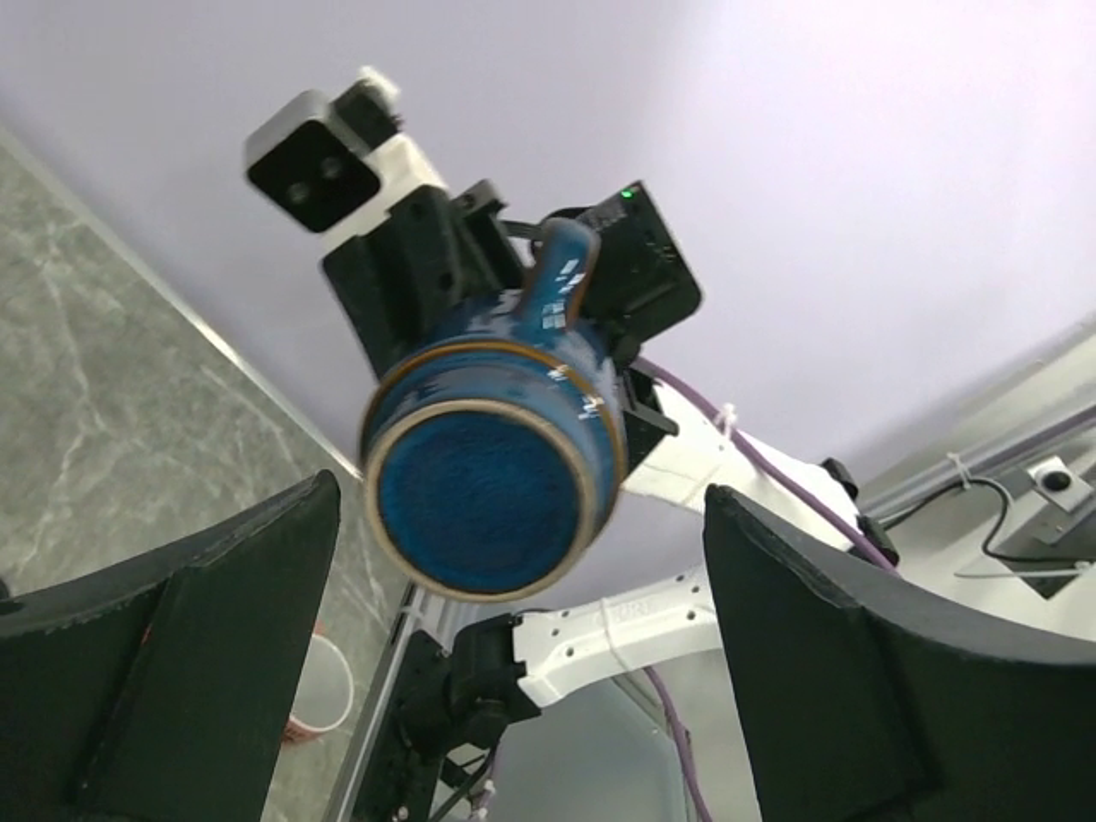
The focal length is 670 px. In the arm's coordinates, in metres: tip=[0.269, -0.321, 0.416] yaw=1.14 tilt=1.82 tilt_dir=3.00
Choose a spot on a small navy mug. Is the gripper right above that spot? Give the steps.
Small navy mug: pixel (497, 454)
Going straight down, the gripper lands at: (519, 494)
Gap right in the picture ≈ -0.014 m
Gap up in the picture ≈ -0.008 m (as if seen from straight overhead; perspective puts the point's pixel above the landing spot)
Picture right, in the arm's axes = (cos(yaw), sin(yaw)) = (cos(1.14), sin(1.14)) = (0.418, 0.909)
Picture up, in the arm's axes = (-sin(yaw), cos(yaw)) = (-0.909, 0.418)
Move = gap right * picture right + gap up * picture up = -0.014 * (0.418, 0.909) + (-0.008) * (-0.909, 0.418) = (0.001, -0.016) m
Target = tip + move = (0.269, -0.321) + (0.001, -0.016) = (0.270, -0.337) m
Distance to move = sqrt(0.001^2 + (-0.016)^2) = 0.016 m
Lined up (within 0.02 m)? 0.016 < 0.02, so yes
